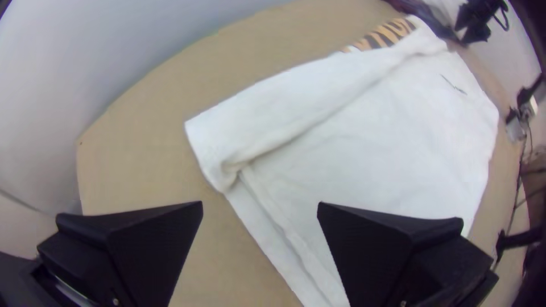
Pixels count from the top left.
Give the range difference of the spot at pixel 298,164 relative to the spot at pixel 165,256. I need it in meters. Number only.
0.166

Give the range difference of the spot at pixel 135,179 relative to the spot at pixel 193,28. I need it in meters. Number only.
-0.109

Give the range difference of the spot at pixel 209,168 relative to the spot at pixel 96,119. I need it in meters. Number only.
-0.140

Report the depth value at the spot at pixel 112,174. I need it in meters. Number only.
0.269

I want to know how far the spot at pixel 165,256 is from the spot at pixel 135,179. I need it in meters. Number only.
0.245

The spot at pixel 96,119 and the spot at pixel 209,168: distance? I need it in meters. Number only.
0.389

